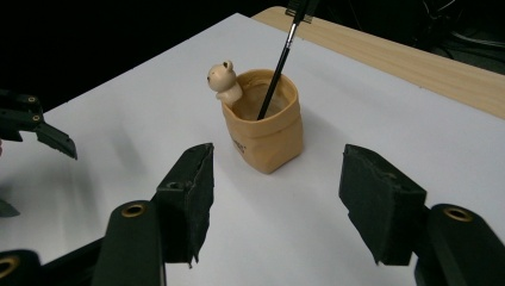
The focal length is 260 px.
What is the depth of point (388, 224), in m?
0.071
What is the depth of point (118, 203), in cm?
28.8
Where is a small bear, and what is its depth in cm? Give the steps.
Pixel: (222, 76)
Edges: (216, 64), (232, 105)
Apparent size = √((232 − 216)² + (105 − 64)²) = 44 px
True size ≈ 3.9 cm
Depth = focal length × true size ÷ apparent size = 260 × 3.9 ÷ 44 = 23.0 cm
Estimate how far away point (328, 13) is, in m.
1.203
